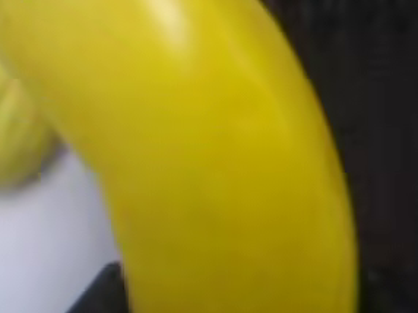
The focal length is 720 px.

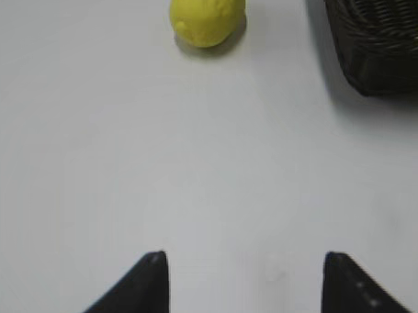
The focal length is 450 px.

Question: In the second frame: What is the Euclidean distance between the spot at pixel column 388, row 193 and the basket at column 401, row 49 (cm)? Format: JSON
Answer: {"answer_cm": 11.4}

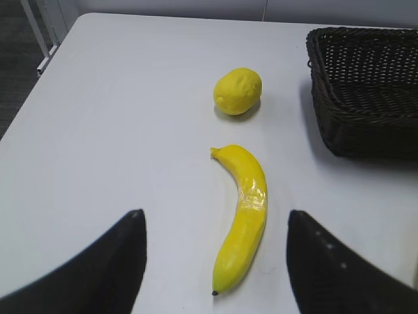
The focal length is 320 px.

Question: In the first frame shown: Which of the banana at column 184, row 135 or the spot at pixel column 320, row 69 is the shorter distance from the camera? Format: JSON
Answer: {"answer": "banana at column 184, row 135"}

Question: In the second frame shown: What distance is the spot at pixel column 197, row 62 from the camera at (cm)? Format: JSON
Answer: {"answer_cm": 42.6}

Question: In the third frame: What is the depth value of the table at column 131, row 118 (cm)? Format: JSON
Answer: {"answer_cm": 47.4}

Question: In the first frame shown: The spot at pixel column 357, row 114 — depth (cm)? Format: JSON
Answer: {"answer_cm": 38.1}

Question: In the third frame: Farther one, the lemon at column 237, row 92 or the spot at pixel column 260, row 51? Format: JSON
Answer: {"answer": "spot at pixel column 260, row 51"}

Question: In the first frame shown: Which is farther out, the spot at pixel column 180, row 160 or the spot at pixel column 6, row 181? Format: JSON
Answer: {"answer": "spot at pixel column 6, row 181"}

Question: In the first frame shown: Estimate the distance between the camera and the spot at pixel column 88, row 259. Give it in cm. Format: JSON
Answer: {"answer_cm": 35.1}

